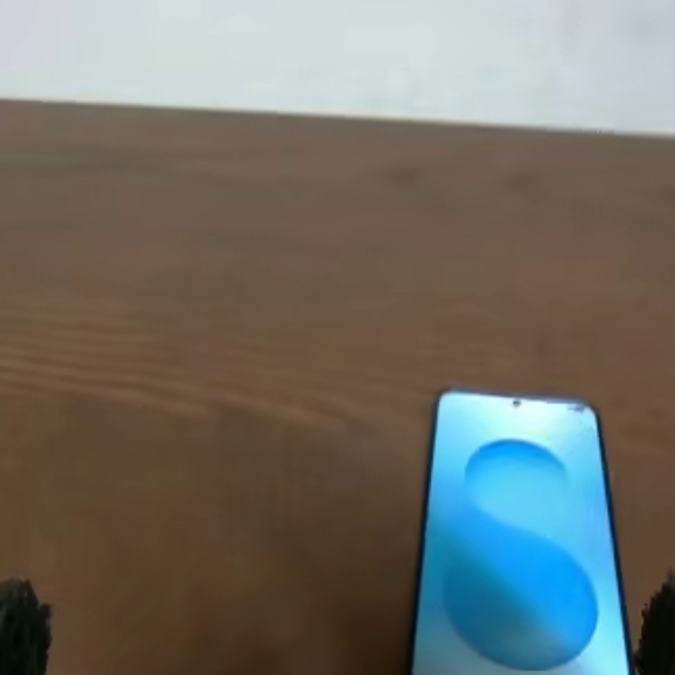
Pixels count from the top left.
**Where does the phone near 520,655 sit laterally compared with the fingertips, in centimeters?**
right by 5.8 centimeters

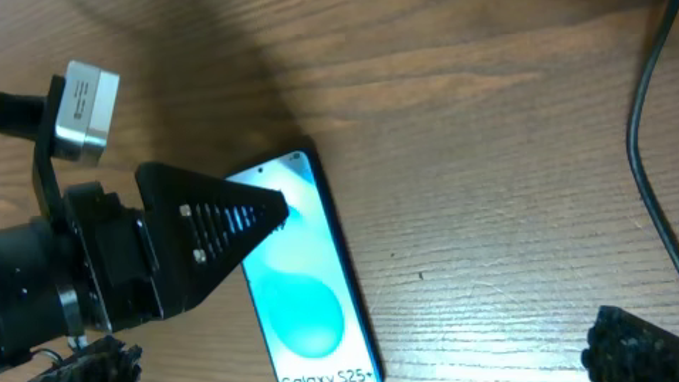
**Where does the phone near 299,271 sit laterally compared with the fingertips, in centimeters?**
left by 2.7 centimeters

